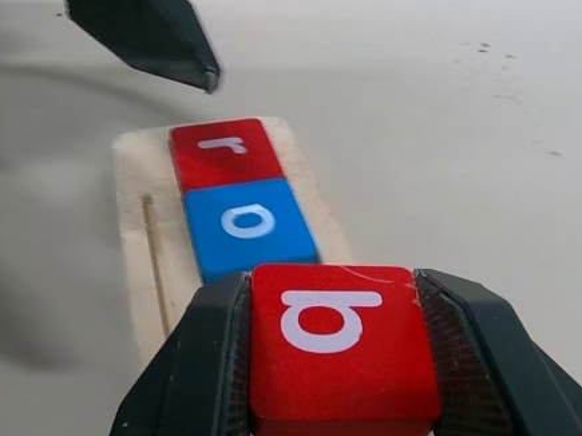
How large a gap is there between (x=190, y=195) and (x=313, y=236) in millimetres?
38

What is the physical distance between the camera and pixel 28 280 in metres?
0.139

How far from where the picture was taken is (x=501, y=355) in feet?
0.223

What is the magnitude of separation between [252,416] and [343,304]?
26 mm

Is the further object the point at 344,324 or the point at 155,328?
the point at 155,328

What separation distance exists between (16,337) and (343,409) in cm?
9.1

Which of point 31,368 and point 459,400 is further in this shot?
point 31,368

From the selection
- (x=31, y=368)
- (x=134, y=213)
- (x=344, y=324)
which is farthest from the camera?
(x=134, y=213)

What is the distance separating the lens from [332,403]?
3.05 inches

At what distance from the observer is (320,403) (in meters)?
0.077

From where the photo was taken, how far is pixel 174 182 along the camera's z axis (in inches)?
6.38

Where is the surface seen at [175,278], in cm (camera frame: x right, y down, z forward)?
(-3.1, 1.6, 13.9)

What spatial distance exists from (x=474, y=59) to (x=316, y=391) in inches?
8.00

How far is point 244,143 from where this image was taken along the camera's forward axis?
0.169m

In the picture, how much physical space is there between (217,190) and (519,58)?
0.551 ft

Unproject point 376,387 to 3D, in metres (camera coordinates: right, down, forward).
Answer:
(0.013, 0.026, 0.080)

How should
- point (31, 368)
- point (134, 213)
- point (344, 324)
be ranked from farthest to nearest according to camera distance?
point (134, 213)
point (31, 368)
point (344, 324)

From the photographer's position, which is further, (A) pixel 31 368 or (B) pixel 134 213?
(B) pixel 134 213

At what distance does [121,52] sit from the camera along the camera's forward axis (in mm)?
149

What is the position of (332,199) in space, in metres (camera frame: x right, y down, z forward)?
(0.013, -0.006, 0.169)

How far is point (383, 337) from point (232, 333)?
27 millimetres

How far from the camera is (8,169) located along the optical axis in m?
0.167

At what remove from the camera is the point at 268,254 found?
0.452 feet
